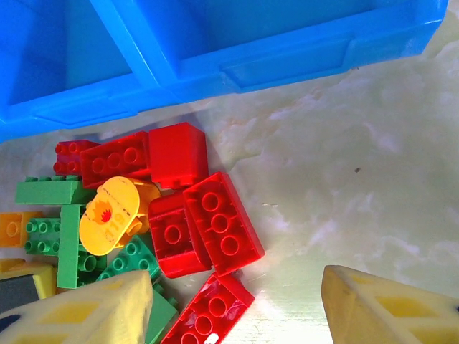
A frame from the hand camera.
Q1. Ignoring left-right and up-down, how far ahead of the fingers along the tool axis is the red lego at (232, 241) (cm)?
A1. 8.1

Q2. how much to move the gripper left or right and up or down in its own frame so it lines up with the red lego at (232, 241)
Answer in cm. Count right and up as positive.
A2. -0.2, -4.8

